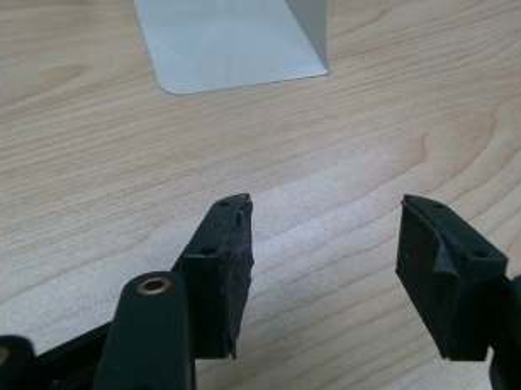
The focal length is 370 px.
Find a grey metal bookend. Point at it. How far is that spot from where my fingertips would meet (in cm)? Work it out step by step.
Where the fingertips would meet: at (323, 225), depth: about 11.2 cm
Grey metal bookend: at (226, 44), depth: about 19.0 cm
Forward = object depth - fingertip depth = 19.0 - 11.2 = 7.8 cm
Right of the fingertips: about -4.3 cm
Down from the fingertips: about -8.9 cm
Total distance = sqrt(forward^2 + right^2 + down^2) = sqrt(7.8^2 + (-4.3)^2 + (-8.9)^2) = 12.6 cm
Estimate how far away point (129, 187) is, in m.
0.139
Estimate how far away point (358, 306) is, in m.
0.128
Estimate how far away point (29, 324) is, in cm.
10.9
